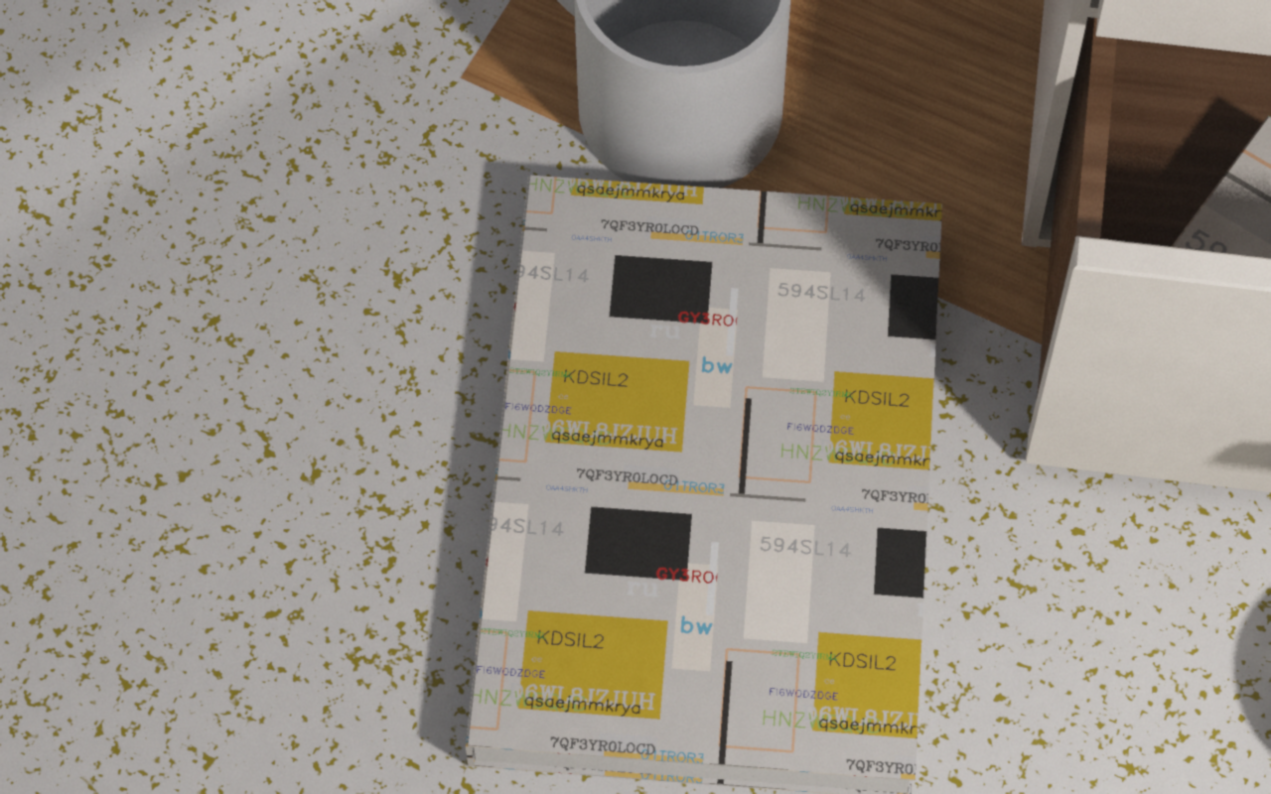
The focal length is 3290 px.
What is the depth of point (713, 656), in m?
1.141
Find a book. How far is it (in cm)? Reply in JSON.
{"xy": [711, 489], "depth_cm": 116.8}
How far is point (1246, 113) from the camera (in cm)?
125.0
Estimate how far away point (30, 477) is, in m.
1.195
